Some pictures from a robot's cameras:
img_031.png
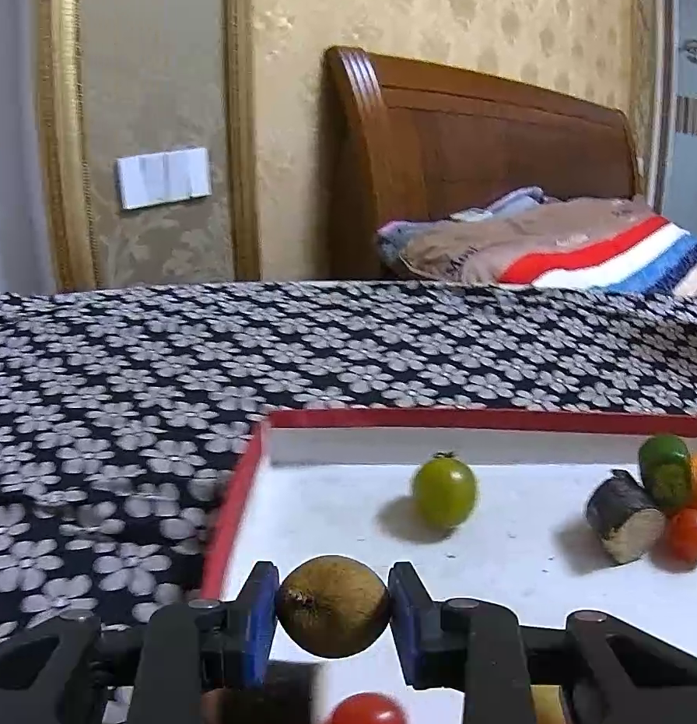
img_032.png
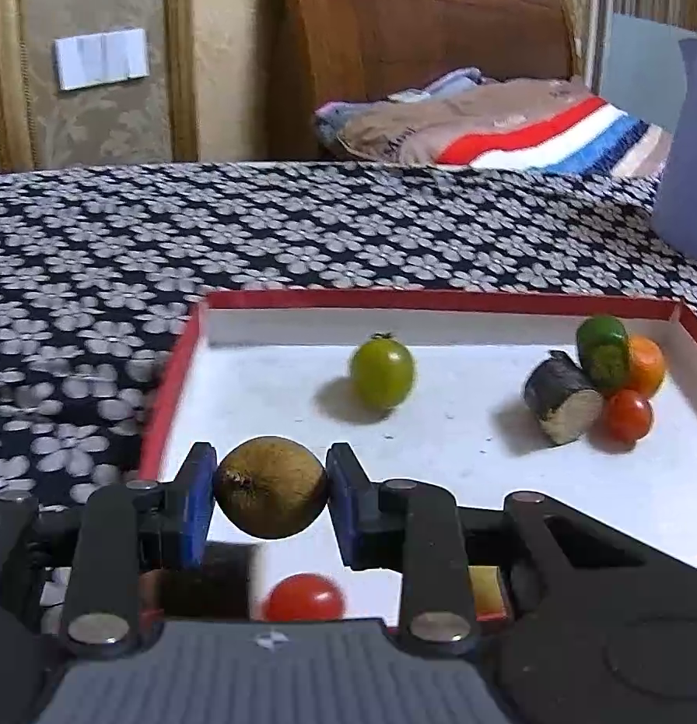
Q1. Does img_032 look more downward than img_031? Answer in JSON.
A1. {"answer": "yes"}

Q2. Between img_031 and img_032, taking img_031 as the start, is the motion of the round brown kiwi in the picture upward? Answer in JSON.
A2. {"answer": "yes"}

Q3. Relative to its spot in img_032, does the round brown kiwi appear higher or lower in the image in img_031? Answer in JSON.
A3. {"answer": "lower"}

